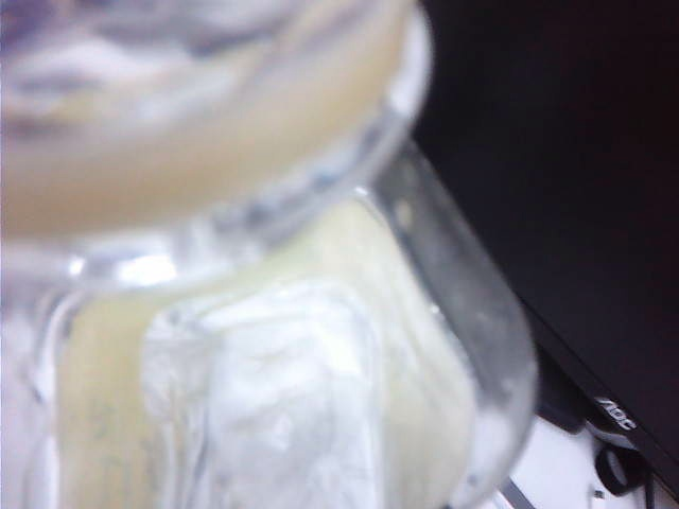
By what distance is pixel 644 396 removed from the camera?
11.77 inches

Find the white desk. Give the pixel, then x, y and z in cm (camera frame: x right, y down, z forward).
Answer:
(557, 473), at (16.5, 17.2, 37.8)

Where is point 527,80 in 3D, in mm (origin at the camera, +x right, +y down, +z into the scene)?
(104, -99, 276)

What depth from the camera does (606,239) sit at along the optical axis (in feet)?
0.92

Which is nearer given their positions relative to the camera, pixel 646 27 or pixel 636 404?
pixel 646 27

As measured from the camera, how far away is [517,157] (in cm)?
29.7

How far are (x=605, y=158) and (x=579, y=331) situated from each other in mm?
113

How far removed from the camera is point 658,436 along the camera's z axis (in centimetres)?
30.2

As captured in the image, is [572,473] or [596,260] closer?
[596,260]

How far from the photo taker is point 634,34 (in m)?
0.23

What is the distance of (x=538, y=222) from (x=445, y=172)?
71mm

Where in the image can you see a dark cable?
[616,466]

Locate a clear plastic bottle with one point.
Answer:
[276, 350]

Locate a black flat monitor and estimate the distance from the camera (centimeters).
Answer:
(573, 179), 28.0 centimeters

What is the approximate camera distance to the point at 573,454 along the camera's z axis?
396mm

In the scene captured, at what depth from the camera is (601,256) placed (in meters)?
0.28

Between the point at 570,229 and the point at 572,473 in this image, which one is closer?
the point at 570,229

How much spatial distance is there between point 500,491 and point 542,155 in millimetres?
236

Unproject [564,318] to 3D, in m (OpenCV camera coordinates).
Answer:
(0.143, 0.043, 0.316)

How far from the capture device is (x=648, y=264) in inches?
10.61

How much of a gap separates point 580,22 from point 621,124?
2.22 inches
